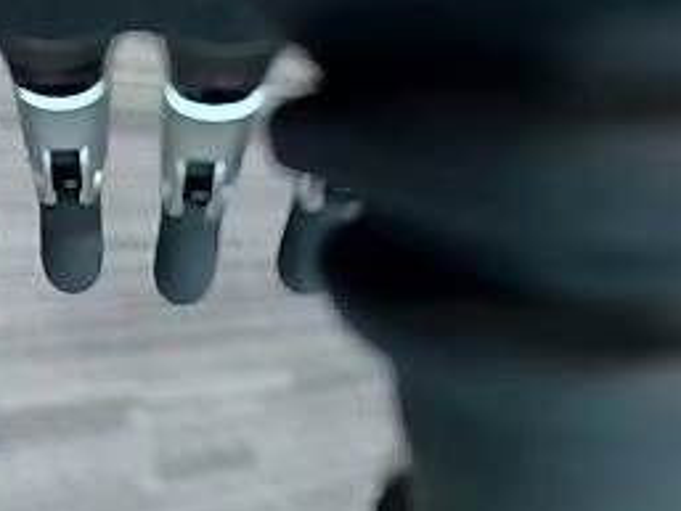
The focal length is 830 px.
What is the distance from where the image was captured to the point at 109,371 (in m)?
0.703

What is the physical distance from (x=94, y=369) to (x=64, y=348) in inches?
1.27

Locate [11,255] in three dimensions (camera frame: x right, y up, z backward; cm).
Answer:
(-27.5, 0.3, -67.3)

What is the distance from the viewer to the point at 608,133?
0.050 meters

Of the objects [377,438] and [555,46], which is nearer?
[555,46]

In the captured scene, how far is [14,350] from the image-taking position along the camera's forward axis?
2.137 feet

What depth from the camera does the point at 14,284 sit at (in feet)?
2.190

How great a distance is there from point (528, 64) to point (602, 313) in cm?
1.6

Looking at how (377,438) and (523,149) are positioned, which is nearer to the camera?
(523,149)

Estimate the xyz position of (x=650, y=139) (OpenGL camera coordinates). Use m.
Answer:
(0.016, 0.006, -0.050)

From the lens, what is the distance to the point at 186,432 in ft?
2.419

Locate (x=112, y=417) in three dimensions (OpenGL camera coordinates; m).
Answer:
(-0.198, -0.139, -0.693)

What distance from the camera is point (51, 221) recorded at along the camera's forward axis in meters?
0.176

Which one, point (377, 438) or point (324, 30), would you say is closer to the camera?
point (324, 30)

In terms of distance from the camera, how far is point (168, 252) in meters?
0.178

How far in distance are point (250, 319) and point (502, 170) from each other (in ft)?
2.542

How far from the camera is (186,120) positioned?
0.131 meters

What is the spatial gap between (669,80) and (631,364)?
0.017 meters

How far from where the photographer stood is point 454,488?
0.065 meters
